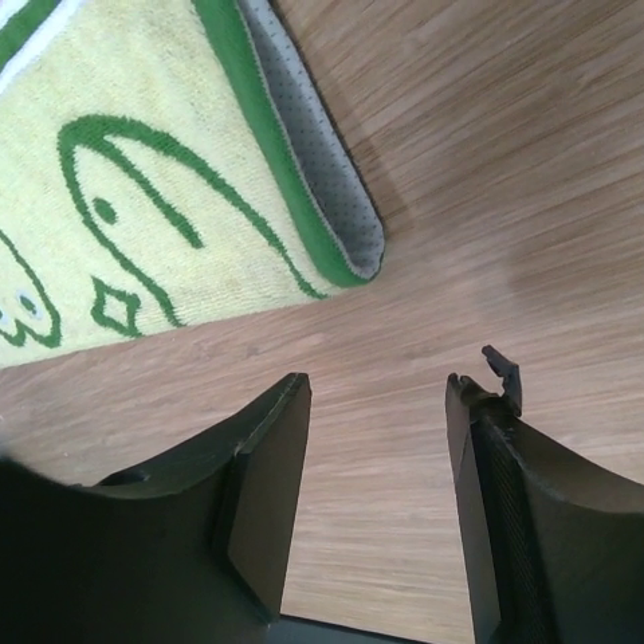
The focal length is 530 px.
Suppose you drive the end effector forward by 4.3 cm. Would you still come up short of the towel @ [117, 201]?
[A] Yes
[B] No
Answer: A
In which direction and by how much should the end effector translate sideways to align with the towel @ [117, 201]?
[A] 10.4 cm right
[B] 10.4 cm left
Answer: B
